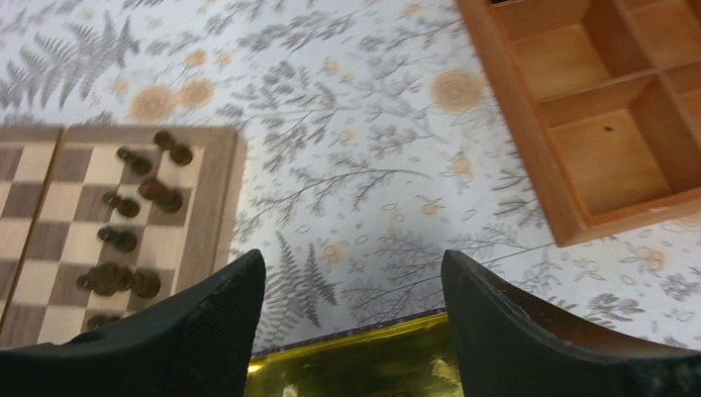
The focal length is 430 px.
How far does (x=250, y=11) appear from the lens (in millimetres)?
403

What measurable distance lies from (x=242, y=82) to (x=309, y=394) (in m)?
0.259

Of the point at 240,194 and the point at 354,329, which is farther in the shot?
the point at 240,194

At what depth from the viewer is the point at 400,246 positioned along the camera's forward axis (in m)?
0.308

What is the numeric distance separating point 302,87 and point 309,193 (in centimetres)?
9.7

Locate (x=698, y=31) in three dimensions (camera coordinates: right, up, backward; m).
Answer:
(0.274, 0.132, -0.332)

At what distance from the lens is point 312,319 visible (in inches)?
11.75

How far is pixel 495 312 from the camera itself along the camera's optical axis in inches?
3.61

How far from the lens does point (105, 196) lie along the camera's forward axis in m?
0.296

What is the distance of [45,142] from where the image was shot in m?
0.349

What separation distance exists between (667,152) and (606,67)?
84 millimetres

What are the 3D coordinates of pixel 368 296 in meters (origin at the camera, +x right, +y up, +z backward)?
(0.013, -0.069, -0.299)

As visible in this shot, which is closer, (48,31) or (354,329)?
(354,329)

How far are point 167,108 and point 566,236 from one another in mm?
334

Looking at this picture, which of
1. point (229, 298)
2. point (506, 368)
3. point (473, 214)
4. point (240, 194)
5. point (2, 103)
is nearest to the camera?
point (506, 368)

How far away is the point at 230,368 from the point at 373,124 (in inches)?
10.40

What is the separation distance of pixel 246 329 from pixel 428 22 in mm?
329

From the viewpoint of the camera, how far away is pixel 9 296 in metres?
0.306

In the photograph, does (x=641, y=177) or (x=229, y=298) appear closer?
(x=229, y=298)

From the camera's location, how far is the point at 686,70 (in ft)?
0.934

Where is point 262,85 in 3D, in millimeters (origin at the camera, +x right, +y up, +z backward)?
(-75, 97, -372)

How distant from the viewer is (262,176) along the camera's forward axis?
0.342m

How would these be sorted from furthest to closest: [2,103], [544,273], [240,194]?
[2,103] > [240,194] > [544,273]
